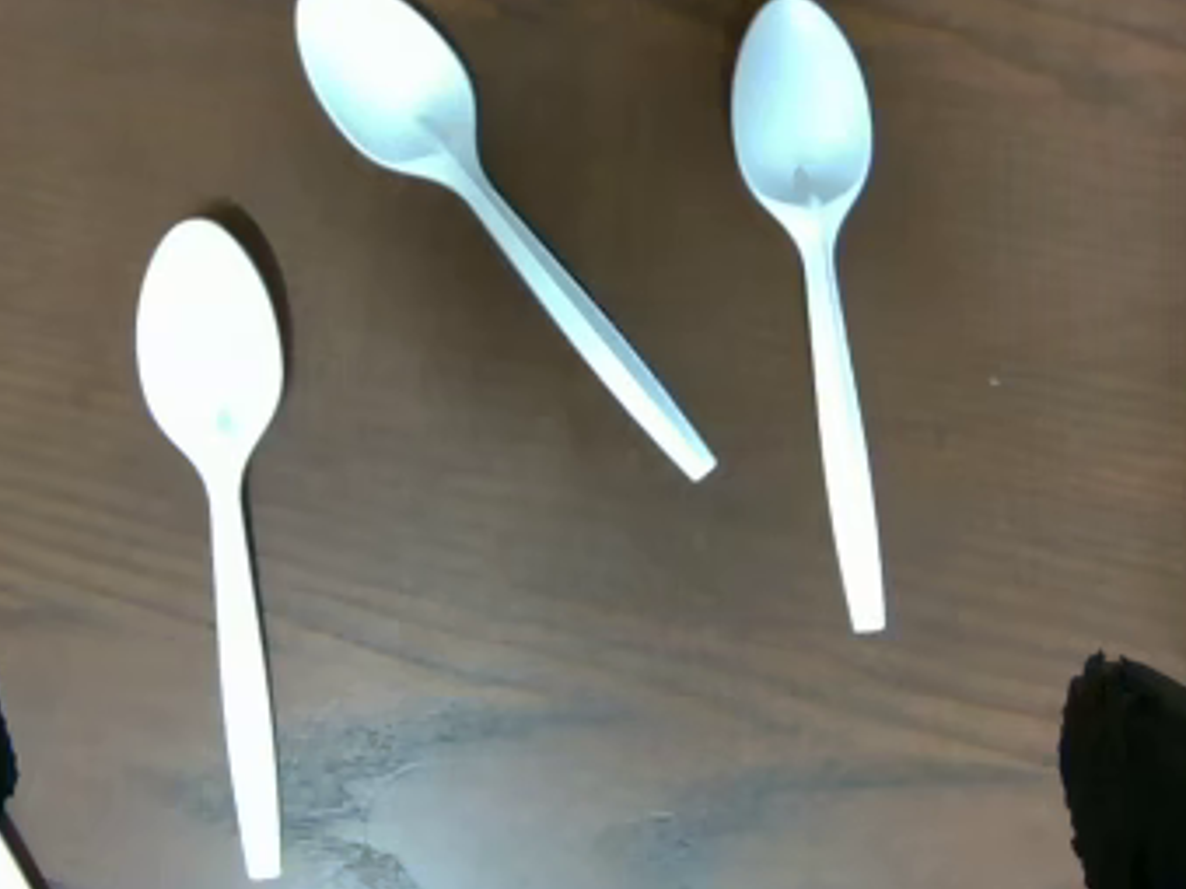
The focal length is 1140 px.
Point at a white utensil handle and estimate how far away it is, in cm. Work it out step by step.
Location: (586, 323)
Edges: (458, 174), (705, 470)
Apparent span = sqrt((705 - 458)**2 + (470 - 174)**2) = 386 px
True span ~ 10.3 cm
Depth = focal length * true span / apparent span = 1140 * 10.3 / 386 = 30.4 cm
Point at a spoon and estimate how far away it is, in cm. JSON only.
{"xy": [390, 78], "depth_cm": 31.0}
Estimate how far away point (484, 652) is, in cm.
29.6
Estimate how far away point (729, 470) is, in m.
0.302
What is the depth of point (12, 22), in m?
0.327
